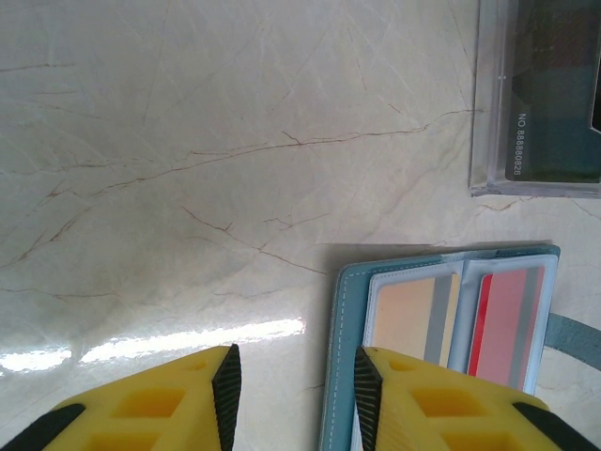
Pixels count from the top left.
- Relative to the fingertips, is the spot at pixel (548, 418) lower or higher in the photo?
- Lower
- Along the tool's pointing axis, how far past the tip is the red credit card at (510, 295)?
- 89 millimetres
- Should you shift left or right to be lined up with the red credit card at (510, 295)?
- Right
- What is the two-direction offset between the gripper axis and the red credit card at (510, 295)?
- Right 113 millimetres / down 45 millimetres
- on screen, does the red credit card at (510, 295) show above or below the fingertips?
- Above
